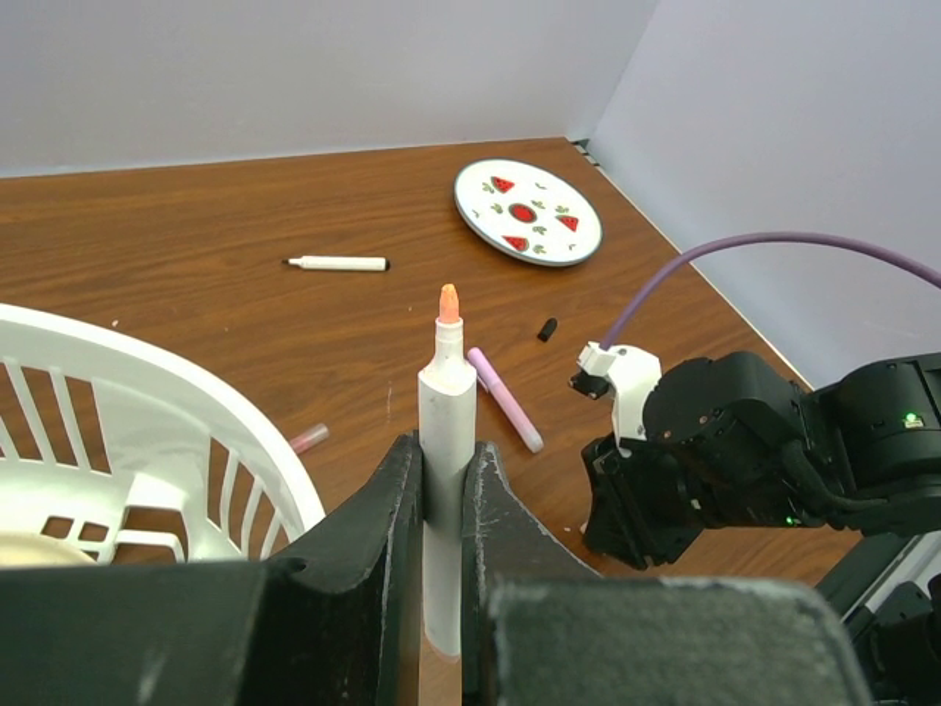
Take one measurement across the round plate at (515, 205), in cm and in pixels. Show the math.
Actual size ≈ 20.5 cm
Edge pixels: (458, 178), (597, 247)
Size in the image = √((597 − 458)² + (247 − 178)²) = 155 px
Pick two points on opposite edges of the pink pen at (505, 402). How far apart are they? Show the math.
Actual size ≈ 11.9 cm
Edge pixels: (469, 350), (539, 450)
Size in the image = √((539 − 469)² + (450 − 350)²) = 122 px
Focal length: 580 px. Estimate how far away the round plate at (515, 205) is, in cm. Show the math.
Distance from the camera = focal length × actual size / size in the image = 580 × 20.5 / 155 = 76.7 cm
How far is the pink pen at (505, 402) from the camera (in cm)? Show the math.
Distance from the camera = focal length × actual size / size in the image = 580 × 11.9 / 122 = 56.6 cm
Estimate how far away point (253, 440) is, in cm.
29.4
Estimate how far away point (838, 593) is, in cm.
54.7
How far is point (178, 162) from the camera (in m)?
0.63
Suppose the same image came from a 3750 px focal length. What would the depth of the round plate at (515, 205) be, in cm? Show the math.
Distance from the camera = focal length × actual size / size in the image = 3750 × 20.5 / 155 = 496.0 cm
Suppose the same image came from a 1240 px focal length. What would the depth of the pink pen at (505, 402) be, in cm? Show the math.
Distance from the camera = focal length × actual size / size in the image = 1240 × 11.9 / 122 = 121.0 cm
